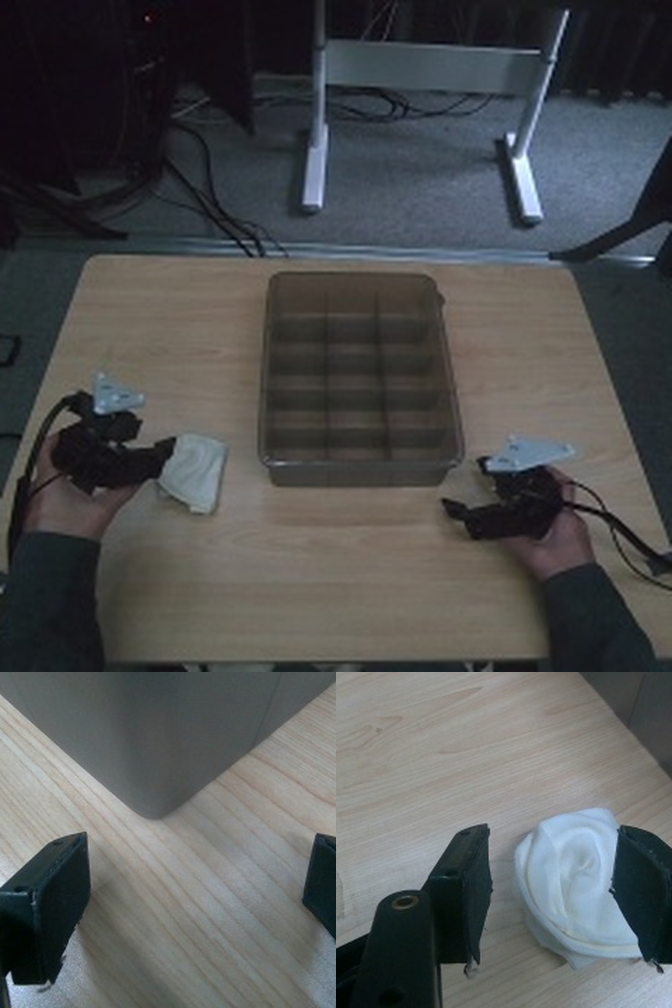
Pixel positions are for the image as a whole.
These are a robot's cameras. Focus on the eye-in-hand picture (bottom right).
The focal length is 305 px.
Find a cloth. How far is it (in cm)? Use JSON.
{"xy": [571, 882], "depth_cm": 16.7}
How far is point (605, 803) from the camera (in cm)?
21.6
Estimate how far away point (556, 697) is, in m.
0.258
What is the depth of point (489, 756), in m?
0.235
